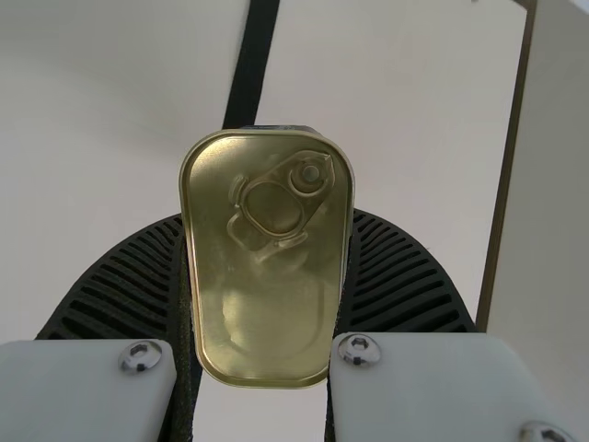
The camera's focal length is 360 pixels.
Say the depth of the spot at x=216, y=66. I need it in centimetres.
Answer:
Somewhere near 28.4 centimetres.
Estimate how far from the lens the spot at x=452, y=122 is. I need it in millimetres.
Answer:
It's about 378 millimetres away.
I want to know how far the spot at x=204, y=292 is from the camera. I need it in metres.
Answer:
0.115 metres.
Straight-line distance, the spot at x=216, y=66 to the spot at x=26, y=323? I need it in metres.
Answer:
About 0.229 metres, straight-line.
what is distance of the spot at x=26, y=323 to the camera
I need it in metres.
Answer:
The spot at x=26, y=323 sits about 0.241 metres away.
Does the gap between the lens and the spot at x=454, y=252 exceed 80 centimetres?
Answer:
No.
